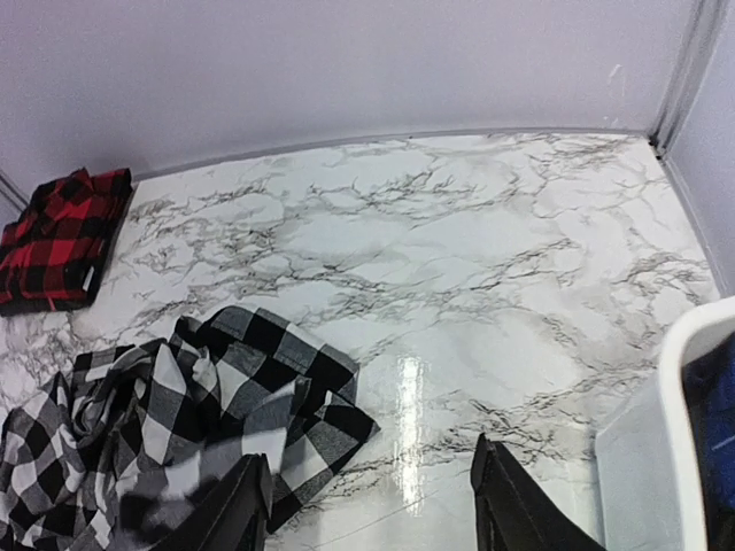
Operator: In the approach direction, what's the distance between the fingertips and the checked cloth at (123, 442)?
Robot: 14.6 centimetres
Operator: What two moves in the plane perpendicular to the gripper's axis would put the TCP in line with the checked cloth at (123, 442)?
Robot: 22.5 centimetres left and 19.4 centimetres down
